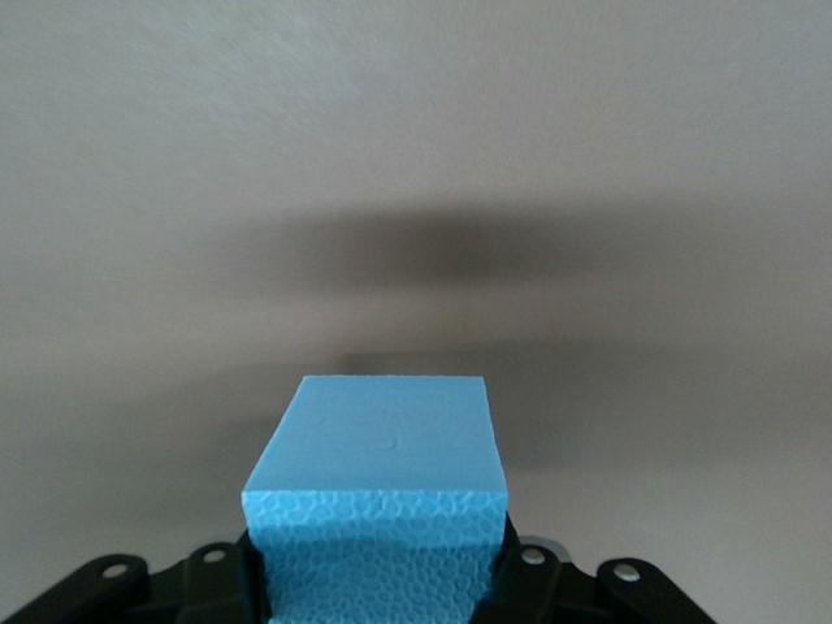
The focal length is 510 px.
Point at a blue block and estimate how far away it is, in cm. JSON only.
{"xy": [377, 497], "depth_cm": 10.9}
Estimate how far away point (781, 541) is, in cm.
25.1
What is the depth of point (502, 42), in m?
0.164
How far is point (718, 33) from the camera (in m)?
0.168
